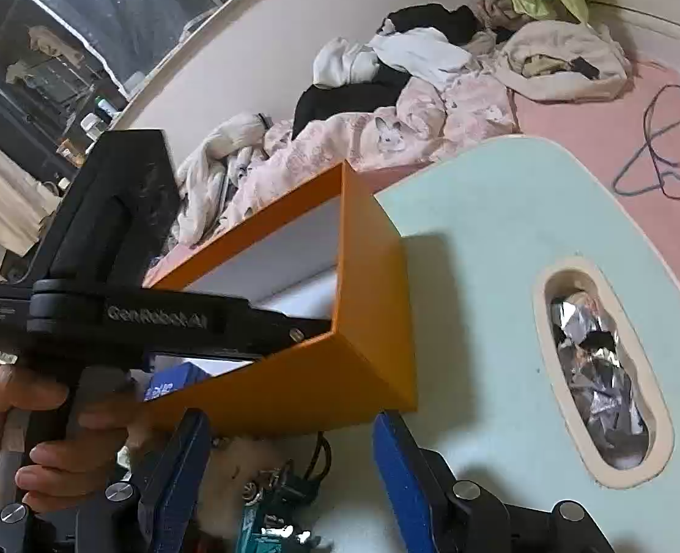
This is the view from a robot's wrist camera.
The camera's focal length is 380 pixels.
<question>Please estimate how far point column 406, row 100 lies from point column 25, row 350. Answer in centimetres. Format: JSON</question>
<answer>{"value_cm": 89.2}</answer>
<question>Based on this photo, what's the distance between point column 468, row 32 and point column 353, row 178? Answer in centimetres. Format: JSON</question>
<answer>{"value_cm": 102.0}</answer>
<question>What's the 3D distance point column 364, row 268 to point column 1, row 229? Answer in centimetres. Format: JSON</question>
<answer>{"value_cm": 226.1}</answer>
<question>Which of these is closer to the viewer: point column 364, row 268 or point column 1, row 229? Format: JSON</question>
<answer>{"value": "point column 364, row 268"}</answer>
